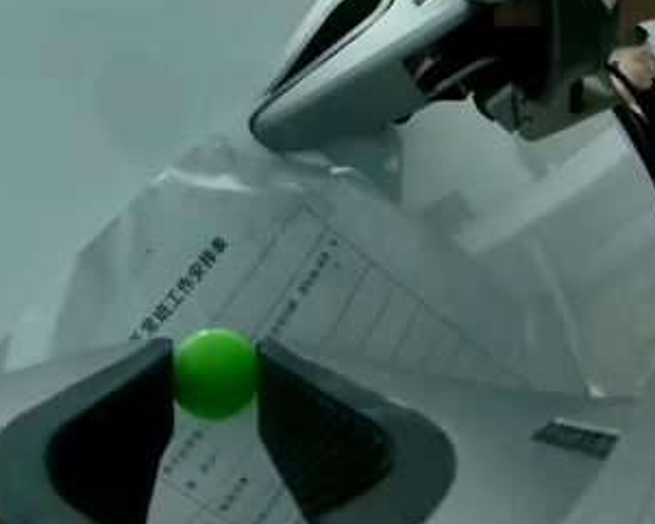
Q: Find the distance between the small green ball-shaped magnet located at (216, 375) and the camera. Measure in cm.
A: 11.5
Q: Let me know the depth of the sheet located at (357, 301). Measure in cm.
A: 15.9
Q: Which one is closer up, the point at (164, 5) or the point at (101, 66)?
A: point at (101, 66)
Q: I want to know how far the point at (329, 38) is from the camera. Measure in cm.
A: 13.3
